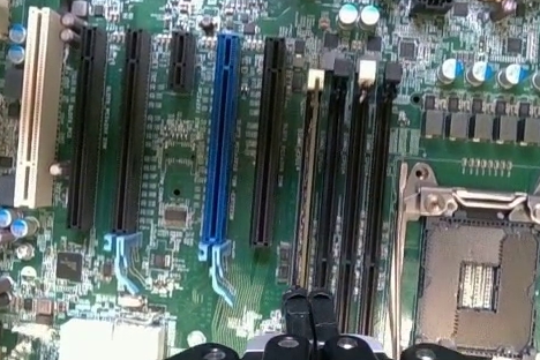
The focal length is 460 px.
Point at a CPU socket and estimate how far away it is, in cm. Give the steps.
Pixel: (480, 271)
Endpoints: (421, 281), (533, 291)
Apparent size = sqrt((533 - 421)^2 + (291 - 281)^2) = 112 px
Real size: about 4.8 cm
Distance from the camera = focal length * real size / apparent size = 460 * 4.8 / 112 = 19.7 cm
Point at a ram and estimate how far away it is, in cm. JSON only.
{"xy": [309, 187], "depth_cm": 19.8}
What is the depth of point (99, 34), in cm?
19.7
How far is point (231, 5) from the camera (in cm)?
20.2
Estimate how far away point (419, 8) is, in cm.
19.2
